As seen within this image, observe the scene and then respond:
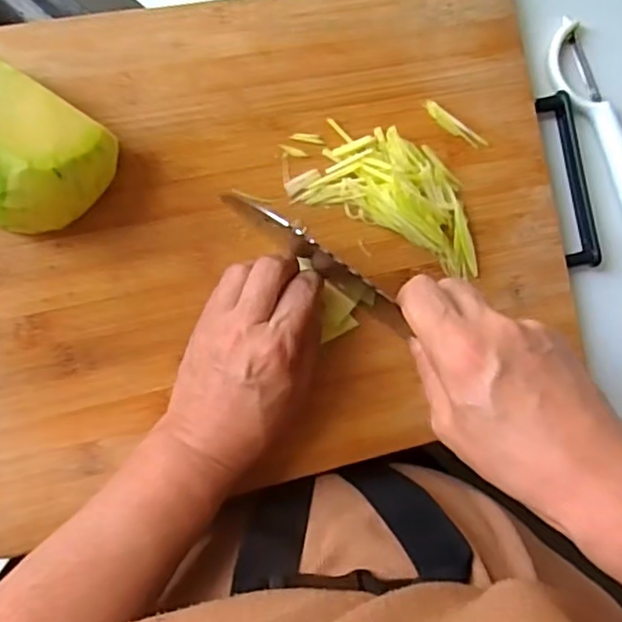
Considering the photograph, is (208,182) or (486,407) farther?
(208,182)

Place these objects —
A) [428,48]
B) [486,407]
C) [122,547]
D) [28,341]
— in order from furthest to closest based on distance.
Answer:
[428,48] → [28,341] → [122,547] → [486,407]

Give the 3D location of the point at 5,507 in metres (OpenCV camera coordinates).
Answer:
(-0.171, 0.110, 0.353)

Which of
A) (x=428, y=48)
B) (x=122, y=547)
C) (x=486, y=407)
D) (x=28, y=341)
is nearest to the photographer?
(x=486, y=407)

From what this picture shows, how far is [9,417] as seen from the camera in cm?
35.2

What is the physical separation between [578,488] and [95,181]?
276 millimetres

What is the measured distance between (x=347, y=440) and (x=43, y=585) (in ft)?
0.595

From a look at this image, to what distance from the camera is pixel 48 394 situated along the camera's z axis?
1.172ft

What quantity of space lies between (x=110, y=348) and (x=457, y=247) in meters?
0.221

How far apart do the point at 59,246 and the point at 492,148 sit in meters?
0.274

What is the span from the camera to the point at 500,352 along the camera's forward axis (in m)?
0.261

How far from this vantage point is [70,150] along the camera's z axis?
31.4cm

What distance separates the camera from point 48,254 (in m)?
0.358

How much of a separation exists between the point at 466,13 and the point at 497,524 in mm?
320

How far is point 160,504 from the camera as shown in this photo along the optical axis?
0.308m

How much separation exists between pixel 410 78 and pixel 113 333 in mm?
240

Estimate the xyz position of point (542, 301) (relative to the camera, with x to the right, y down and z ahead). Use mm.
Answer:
(154, -6, 413)

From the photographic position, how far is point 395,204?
375mm

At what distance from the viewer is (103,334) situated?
364 mm

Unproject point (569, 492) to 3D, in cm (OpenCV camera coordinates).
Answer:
(10.3, 7.3, 24.8)

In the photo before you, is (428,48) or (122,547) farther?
(428,48)

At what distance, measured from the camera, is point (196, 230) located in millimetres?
372

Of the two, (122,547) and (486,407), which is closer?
(486,407)
